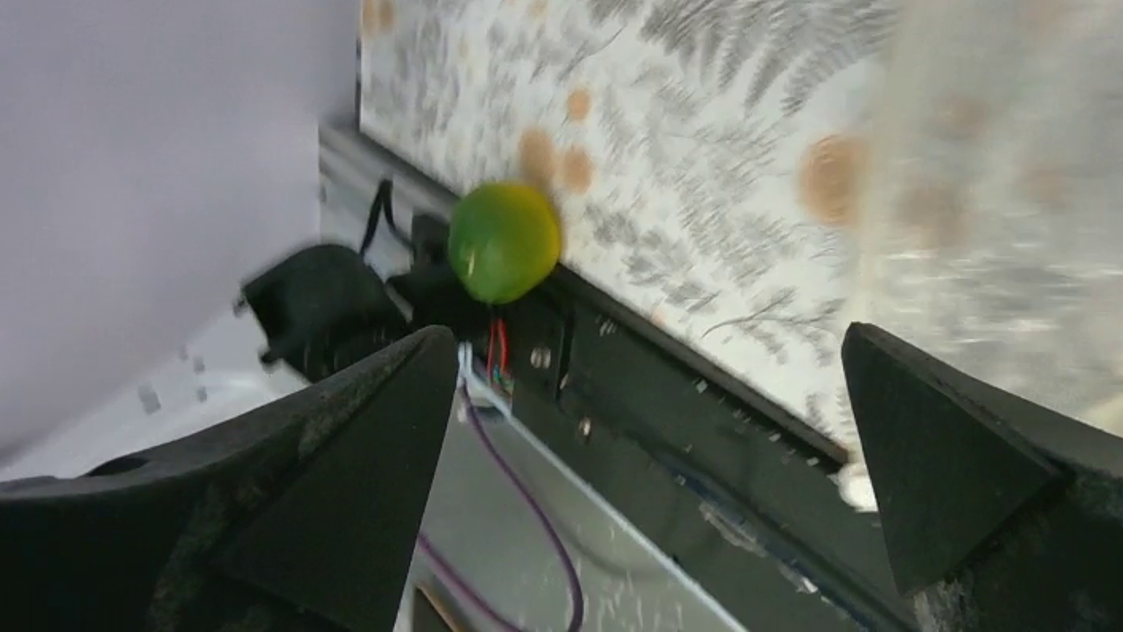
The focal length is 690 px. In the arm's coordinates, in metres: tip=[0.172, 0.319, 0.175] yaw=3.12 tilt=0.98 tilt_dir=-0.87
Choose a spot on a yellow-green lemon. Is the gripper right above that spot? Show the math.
Yellow-green lemon: at (503, 225)
Going straight down, the gripper lands at: (954, 241)
Offset right in the image ≈ -0.251 m
Offset up in the image ≈ -0.014 m (as if seen from straight overhead; perspective puts the point's pixel above the landing spot)
Image right, in the arm's axes = (cos(yaw), sin(yaw)) = (cos(3.12), sin(3.12)) = (-1.000, 0.022)
Image up, in the arm's axes = (-sin(yaw), cos(yaw)) = (-0.022, -1.000)
Move = offset right × image right + offset up × image up = -0.251 × (-1.000, 0.022) + (-0.014) × (-0.022, -1.000) = (0.251, 0.008) m
Goal = tip + move = (0.172, 0.319) + (0.251, 0.008) = (0.423, 0.327) m
Length of the move = √(0.251² + 0.008²) = 0.251 m
Lined up (within 0.02 m)? 0.251 ≥ 0.02, so no
